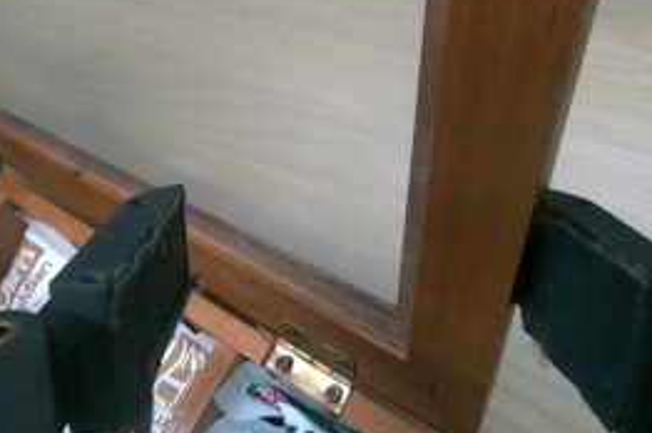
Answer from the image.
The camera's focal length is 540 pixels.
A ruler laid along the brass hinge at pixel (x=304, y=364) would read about 2.4cm.
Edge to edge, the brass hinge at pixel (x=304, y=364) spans 1.2cm.
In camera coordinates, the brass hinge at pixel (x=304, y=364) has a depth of 14.1cm.
